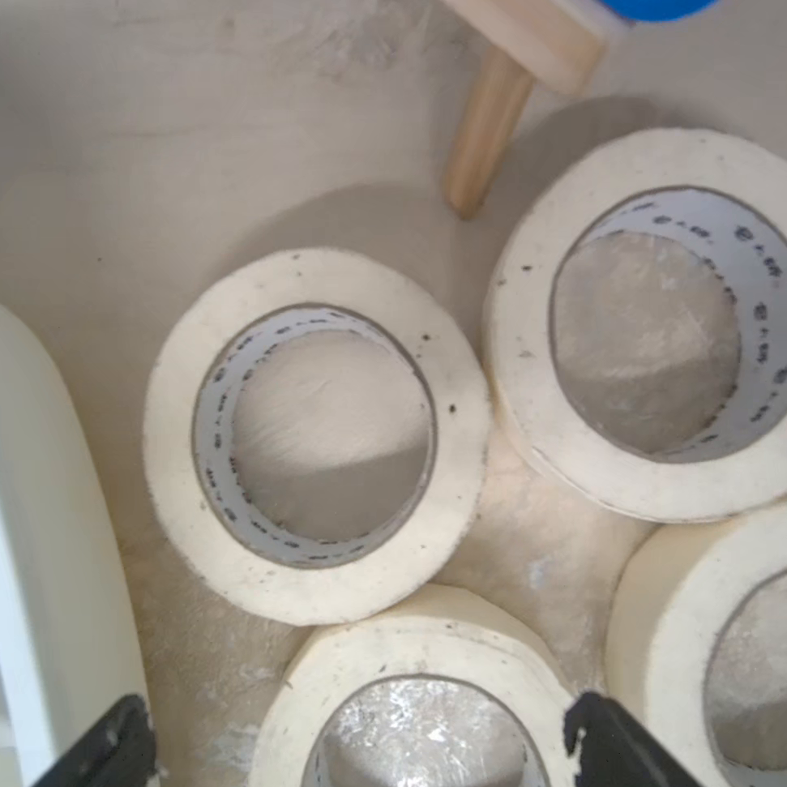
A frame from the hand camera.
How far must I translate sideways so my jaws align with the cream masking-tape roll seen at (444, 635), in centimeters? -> 2.3 centimeters right.
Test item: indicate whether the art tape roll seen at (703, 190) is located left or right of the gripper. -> The art tape roll seen at (703, 190)? right.
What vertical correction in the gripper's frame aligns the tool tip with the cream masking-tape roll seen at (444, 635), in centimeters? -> Shift 4.7 centimeters down.
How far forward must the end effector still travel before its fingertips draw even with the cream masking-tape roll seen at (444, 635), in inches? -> 2.6 inches.
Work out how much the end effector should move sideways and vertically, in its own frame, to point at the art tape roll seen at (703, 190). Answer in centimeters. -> It's 10.4 centimeters right and 7.3 centimeters up.
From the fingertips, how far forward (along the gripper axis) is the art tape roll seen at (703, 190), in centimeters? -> Still 12.2 centimeters.
